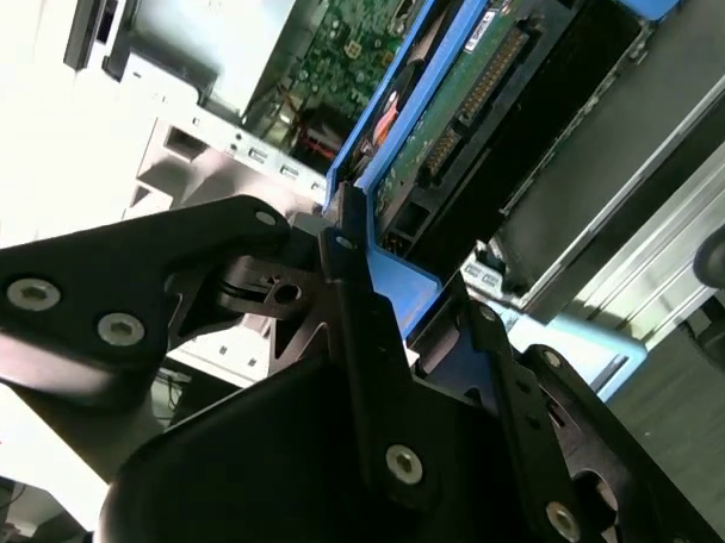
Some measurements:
- Find the depth of the spot at 694,400.
- 68.2 inches
- Are the camera and the spot at 316,375 separated by more than 6 inches? (Y/N)
- N
- depth from camera for the spot at 410,309
- 5.3 inches
- does the spot at 223,258 exceed 2 inches in distance from the camera
(Y/N)
- Y
